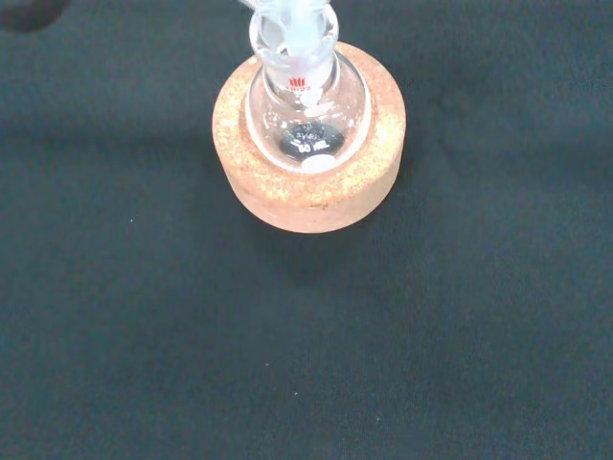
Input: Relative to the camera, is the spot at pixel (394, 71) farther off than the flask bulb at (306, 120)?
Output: yes
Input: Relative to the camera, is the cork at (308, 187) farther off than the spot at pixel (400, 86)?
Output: no
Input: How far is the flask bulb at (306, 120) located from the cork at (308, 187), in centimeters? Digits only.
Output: 2.5
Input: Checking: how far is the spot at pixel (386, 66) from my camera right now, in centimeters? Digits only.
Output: 27.8
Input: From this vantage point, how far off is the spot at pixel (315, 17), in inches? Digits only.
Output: 7.3
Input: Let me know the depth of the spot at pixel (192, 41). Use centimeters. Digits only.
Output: 28.9
